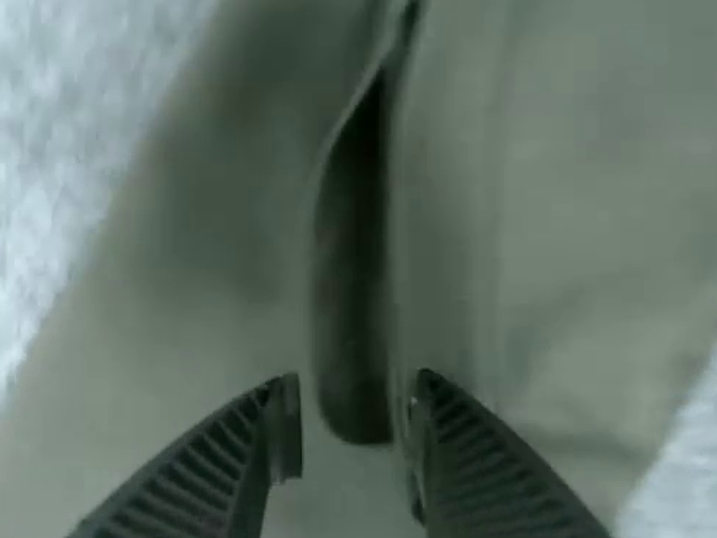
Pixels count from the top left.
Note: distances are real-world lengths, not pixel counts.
| the spot at 169,525 ↔ the spot at 247,521 distance | 1.6 centimeters. |
| the spot at 523,175 camera depth | 13.6 centimeters. |
| the spot at 247,521 distance from lens | 10.1 centimeters. |
| distance camera to the spot at 169,525 | 8.9 centimeters. |
| range to the spot at 137,34 | 14.9 centimeters. |
